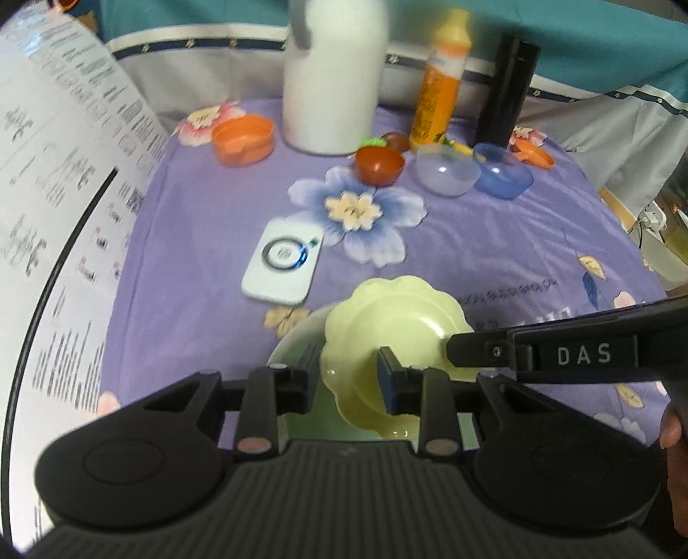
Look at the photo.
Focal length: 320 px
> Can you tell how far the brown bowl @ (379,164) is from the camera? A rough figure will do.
0.41 meters
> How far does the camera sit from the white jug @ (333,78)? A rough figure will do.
0.35 meters
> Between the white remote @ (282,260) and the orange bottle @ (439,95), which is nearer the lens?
the white remote
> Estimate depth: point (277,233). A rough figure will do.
0.32 meters
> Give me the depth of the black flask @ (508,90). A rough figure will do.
0.40 meters
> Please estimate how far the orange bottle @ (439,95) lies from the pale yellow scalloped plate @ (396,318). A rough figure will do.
0.36 meters
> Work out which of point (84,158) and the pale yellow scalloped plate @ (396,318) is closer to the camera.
the pale yellow scalloped plate @ (396,318)
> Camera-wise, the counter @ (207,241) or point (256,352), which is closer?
point (256,352)
